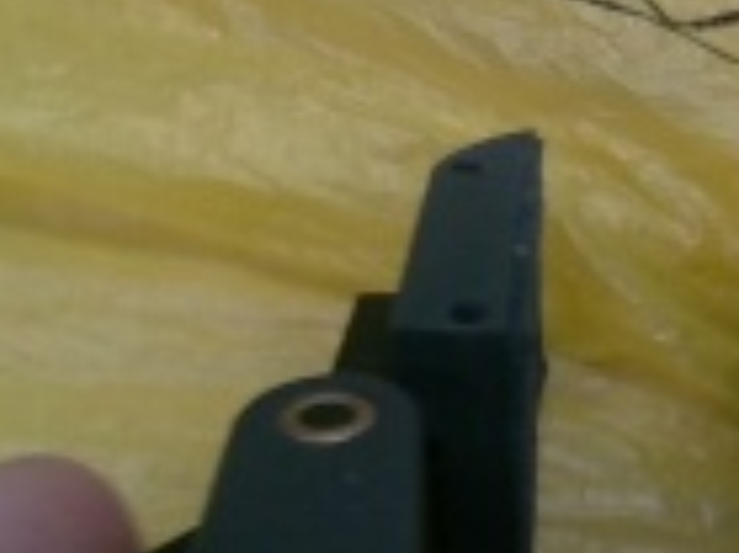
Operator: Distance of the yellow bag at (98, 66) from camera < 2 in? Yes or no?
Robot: no
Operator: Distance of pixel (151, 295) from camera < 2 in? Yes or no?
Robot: no
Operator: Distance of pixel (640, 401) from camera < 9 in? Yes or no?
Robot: yes
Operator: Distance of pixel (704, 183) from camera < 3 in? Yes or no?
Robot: no
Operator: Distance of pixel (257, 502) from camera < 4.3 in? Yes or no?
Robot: yes
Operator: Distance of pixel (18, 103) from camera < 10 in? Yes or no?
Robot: yes
